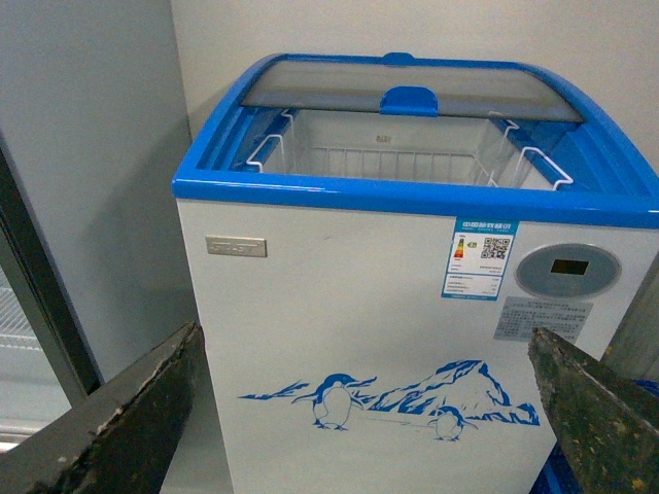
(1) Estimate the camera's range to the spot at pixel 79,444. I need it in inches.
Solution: 2.4 in.
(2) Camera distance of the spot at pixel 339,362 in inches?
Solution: It's 21.3 in away.
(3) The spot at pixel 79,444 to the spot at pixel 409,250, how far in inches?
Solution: Straight line: 15.9 in.
